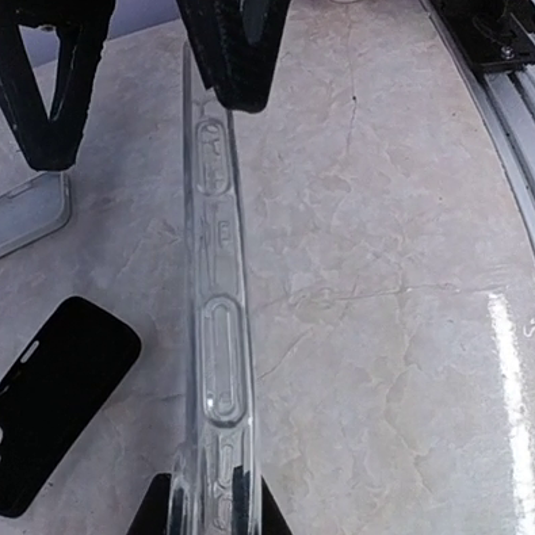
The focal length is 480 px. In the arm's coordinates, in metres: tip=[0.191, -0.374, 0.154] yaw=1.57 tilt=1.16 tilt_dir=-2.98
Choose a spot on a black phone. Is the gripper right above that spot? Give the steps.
Black phone: pixel (80, 355)
Spot straight below the gripper: (313, 532)
Gap right in the image ≈ -0.138 m
Gap up in the image ≈ 0.121 m
Image right, in the arm's axes = (cos(yaw), sin(yaw)) = (cos(1.57), sin(1.57)) = (0.001, 1.000)
Image up, in the arm's axes = (-sin(yaw), cos(yaw)) = (-1.000, 0.001)
Move = gap right × image right + gap up × image up = -0.138 × (0.001, 1.000) + 0.121 × (-1.000, 0.001) = (-0.121, -0.138) m
New position = tip + move = (0.191, -0.374) + (-0.121, -0.138) = (0.070, -0.512) m
Distance to move = √((-0.121)² + (-0.138)²) = 0.184 m
Lined up (within 0.02 m)? 0.184 ≥ 0.02, so no
